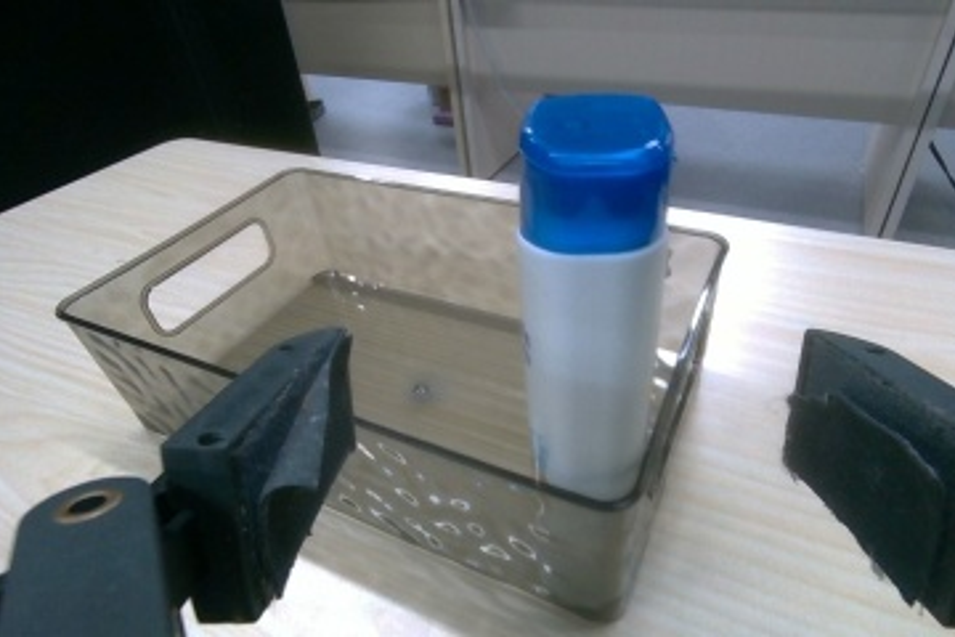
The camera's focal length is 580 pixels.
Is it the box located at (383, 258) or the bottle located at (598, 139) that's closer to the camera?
the bottle
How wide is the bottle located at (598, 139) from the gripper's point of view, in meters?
0.030 m
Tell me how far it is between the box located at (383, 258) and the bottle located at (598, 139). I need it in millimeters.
271 mm
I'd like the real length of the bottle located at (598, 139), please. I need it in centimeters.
10.6 cm
